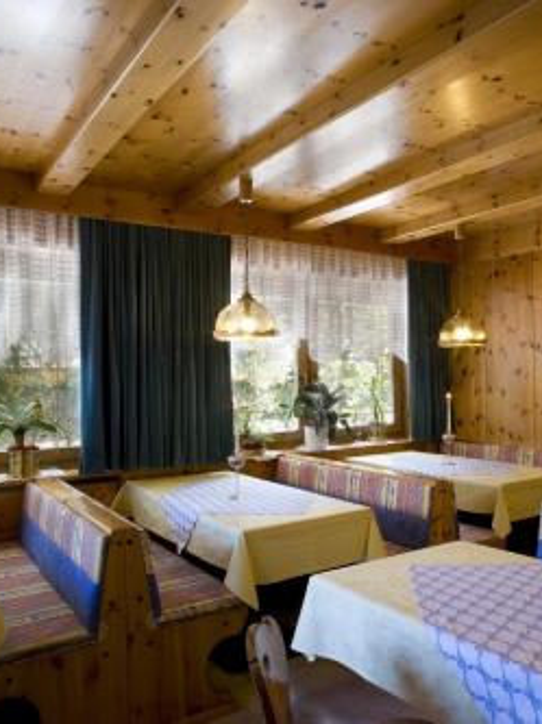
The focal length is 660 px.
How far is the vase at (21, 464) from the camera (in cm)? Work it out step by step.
Edges: (23, 444), (23, 479)
Physical size ≈ 19.5 cm
Size in the image = 479 - 444 = 35 px
Depth = focal length · physical size / size in the image = 660 · 19.5 / 35 = 367.7 cm
